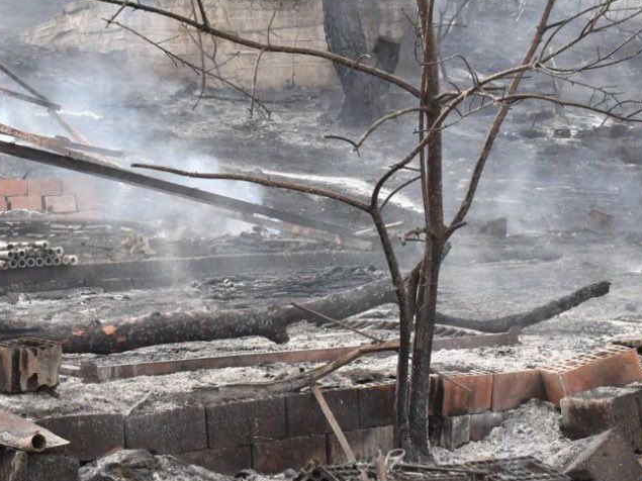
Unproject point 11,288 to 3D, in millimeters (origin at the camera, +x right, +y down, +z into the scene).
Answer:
(-1921, 306, 7516)

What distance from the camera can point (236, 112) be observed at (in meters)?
15.4

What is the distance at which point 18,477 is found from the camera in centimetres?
364

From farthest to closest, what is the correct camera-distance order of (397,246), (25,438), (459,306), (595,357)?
(397,246) > (459,306) > (595,357) > (25,438)

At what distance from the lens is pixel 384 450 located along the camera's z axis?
14.4 ft

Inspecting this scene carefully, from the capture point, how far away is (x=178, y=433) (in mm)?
4038

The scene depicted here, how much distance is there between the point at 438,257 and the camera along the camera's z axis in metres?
3.69

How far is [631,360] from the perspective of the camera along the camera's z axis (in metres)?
4.67

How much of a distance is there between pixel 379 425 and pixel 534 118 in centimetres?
1188

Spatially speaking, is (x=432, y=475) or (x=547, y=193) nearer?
(x=432, y=475)

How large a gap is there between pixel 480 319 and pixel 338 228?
3237 millimetres

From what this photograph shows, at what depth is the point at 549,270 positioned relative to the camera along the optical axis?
8.84m

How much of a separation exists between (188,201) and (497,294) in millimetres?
3670

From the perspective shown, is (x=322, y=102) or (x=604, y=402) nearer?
(x=604, y=402)

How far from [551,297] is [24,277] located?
3.20 meters

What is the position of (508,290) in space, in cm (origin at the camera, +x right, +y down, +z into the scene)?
(115, 30, 789)

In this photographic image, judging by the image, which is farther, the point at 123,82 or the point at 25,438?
the point at 123,82

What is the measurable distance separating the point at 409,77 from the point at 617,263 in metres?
9.15

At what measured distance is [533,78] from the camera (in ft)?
58.7

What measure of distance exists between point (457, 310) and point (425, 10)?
145 inches

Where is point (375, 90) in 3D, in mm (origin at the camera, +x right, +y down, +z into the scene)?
(594, -1648, 13511)

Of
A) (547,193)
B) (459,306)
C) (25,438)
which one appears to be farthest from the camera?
(547,193)

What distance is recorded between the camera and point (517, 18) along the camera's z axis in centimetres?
2097
